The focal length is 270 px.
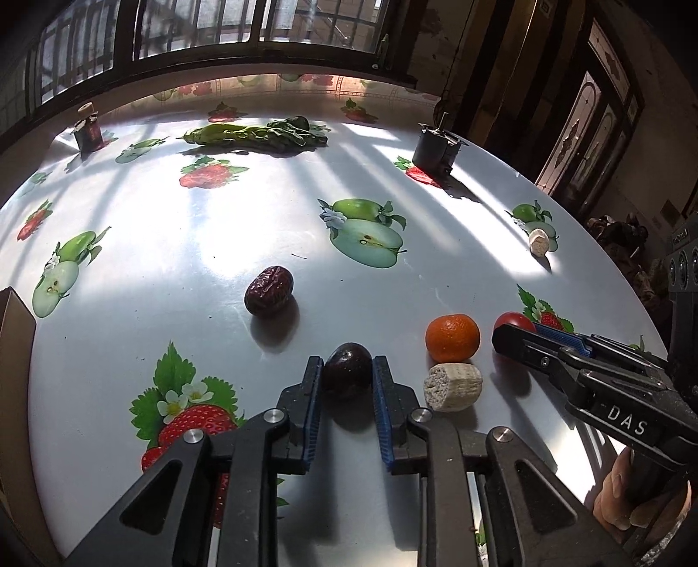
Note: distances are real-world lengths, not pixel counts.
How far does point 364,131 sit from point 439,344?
415 millimetres

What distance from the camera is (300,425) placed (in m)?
0.07

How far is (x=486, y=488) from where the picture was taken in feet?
0.18

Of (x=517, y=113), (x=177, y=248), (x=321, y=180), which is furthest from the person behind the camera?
(x=517, y=113)

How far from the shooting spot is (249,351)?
0.417 ft

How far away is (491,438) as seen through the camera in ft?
0.21

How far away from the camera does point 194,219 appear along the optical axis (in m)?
0.18

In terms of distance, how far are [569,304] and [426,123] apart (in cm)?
51.5

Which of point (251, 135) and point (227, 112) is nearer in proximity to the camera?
point (251, 135)

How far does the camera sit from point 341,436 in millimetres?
110

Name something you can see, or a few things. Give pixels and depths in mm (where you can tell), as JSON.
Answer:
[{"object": "small bottle", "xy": [87, 131]}, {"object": "orange mandarin", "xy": [453, 338], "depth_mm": 128}, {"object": "dark plum", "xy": [347, 369], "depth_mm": 112}, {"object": "wrinkled red date", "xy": [267, 290], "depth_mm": 131}, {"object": "dark metal can", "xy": [434, 151], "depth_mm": 306}, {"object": "fruit-print tablecloth", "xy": [175, 244], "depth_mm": 160}]

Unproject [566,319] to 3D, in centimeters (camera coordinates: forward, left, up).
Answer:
(19.6, -21.4, -2.5)

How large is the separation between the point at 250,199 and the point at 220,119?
1.014 feet

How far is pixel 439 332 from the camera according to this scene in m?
0.13

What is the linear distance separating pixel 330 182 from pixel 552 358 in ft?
0.78

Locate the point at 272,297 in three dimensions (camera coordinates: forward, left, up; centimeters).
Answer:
(13.2, 3.8, -0.2)

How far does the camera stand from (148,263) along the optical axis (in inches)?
5.74

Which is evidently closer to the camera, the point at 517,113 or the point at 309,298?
the point at 309,298
